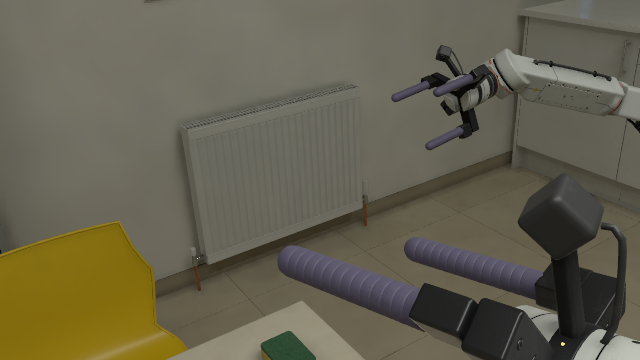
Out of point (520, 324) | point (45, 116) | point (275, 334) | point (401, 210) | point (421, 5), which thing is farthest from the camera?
point (401, 210)

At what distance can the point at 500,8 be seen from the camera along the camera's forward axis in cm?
305.3

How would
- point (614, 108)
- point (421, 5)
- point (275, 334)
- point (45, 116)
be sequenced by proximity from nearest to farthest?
point (275, 334) → point (614, 108) → point (45, 116) → point (421, 5)

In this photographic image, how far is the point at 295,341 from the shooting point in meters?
1.069

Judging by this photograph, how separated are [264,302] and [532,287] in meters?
2.180

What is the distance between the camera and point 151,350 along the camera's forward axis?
151.9 centimetres

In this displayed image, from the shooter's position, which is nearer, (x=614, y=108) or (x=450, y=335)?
(x=450, y=335)

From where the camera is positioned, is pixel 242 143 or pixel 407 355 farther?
pixel 242 143

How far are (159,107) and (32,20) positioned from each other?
0.516 metres

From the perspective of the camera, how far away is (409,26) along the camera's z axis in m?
2.763

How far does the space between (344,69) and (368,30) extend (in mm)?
204

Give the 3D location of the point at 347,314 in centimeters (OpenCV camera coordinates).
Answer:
(10.8, 53.0, 234.1)

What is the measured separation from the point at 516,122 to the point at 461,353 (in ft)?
5.475

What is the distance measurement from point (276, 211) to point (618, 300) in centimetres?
236.2

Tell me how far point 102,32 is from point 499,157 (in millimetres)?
2315

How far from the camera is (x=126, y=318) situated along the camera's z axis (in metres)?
1.521

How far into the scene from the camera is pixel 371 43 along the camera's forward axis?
8.780 ft

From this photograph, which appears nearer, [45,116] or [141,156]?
[45,116]

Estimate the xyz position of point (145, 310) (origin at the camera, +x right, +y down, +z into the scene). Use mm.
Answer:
(-450, 337, 1534)

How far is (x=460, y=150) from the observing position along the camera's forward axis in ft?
10.687

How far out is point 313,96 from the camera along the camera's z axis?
2507 mm

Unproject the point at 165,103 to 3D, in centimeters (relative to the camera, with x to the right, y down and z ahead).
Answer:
(-58.3, -28.8, 224.0)

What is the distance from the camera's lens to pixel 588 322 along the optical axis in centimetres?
29.1
